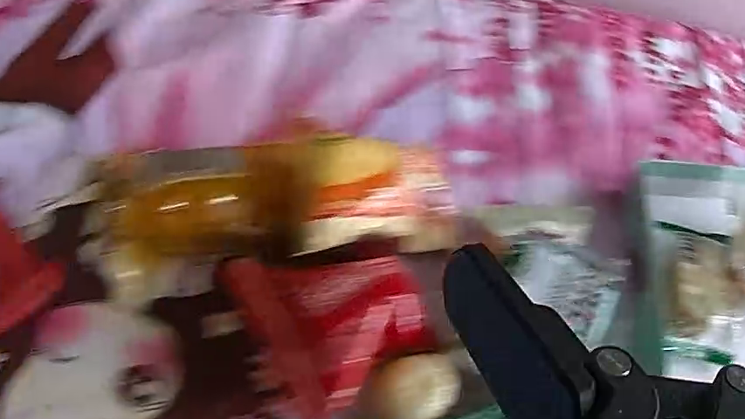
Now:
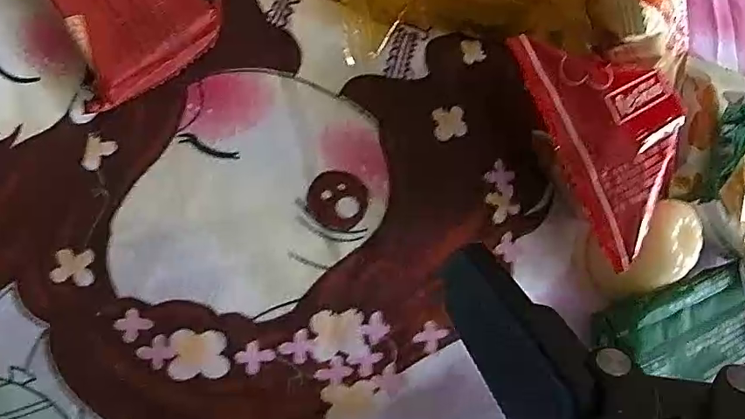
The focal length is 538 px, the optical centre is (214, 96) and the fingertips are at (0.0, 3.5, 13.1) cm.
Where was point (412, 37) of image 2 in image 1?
[194, 265]
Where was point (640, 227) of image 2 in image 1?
[333, 396]
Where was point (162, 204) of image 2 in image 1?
[26, 392]
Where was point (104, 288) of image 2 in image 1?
out of view
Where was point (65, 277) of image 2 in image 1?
out of view
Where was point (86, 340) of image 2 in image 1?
out of view
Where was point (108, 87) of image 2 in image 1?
out of view
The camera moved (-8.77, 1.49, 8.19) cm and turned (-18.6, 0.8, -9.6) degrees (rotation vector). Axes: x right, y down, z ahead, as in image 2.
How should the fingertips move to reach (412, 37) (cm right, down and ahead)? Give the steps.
In image 1: (194, 265)
Lens distortion: small
Without the rotation = (194, 265) rotated by (18.6, -0.8, 9.6) degrees = (175, 80)
Shift in x = 175 − 412 = -237 px
Pixels from centre = 175 − 214 = -39 px
Depth = (focal length × move right − pixels from centre × move ahead) / shift = (538 × (-8.77) − (-39) × 8.19) / (-237) = (-4718.26 − (-319.41)) / (-237) = -4398.85 / (-237) = 18.6 cm
Right of the camera ≈ 7.2 cm
Down from the camera ≈ -2.2 cm
From the fingertips = (right, down, depth) − fingertips = (7.2, -2.2, 18.6) − (0.0, 3.5, 13.1) = (7.2, -5.7, 5.5) cm
Between the fingers? no
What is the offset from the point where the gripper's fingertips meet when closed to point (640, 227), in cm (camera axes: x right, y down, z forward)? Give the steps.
In image 1: (333, 396)
Lens distortion: too large to triangulate
Depth by eye ≈ 11.0 cm
Right of the camera ≈ 11.7 cm
Down from the camera ≈ 3.6 cm
From the fingertips = (right, down, depth) − fingertips = (11.7, 3.6, 11.0) − (0.0, 3.5, 13.1) = (11.7, 0.1, -2.1) cm
Between the fingers? no
